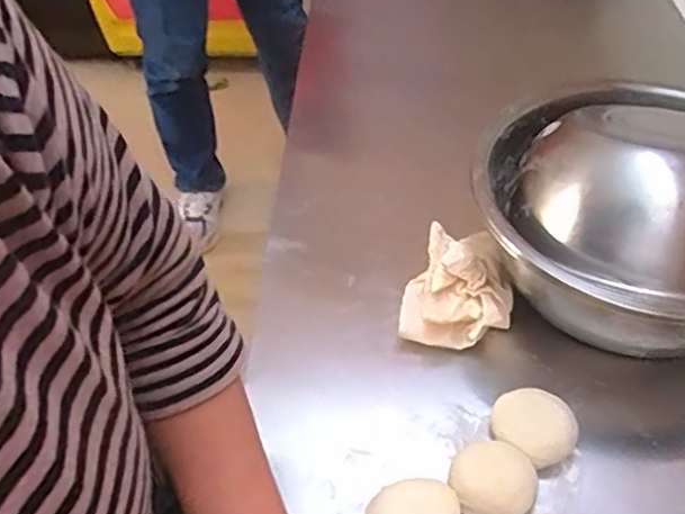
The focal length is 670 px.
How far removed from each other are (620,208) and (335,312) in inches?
11.18

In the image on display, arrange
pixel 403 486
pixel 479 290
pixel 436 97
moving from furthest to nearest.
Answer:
pixel 436 97 → pixel 479 290 → pixel 403 486

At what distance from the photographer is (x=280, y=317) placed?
658 mm

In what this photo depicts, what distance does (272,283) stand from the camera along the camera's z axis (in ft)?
2.28

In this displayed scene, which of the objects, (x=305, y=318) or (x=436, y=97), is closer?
(x=305, y=318)

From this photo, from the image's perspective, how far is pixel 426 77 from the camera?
1.36 metres

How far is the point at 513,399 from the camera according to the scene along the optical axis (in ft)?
1.76

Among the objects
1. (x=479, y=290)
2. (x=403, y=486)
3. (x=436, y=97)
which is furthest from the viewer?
(x=436, y=97)

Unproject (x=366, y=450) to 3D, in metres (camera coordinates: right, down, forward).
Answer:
(0.021, 0.156, 0.537)

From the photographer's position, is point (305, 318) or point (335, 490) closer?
point (335, 490)

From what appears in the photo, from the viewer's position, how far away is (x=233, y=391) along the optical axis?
459 millimetres

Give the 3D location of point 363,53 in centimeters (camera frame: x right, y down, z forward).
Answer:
(5.2, -41.6, 140.7)

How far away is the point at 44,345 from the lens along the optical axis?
0.27 meters

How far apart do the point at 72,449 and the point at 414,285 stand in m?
0.42

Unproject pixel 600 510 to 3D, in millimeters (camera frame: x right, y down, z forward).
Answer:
(206, 203, 504)

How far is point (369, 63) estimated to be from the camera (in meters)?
1.41

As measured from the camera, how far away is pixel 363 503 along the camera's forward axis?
1.660 ft

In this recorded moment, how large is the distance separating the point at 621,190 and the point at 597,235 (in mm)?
41

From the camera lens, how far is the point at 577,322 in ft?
1.82

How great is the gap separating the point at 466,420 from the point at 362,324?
13.7 cm

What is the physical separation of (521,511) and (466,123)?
39.80 inches

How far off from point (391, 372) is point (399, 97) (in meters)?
0.91
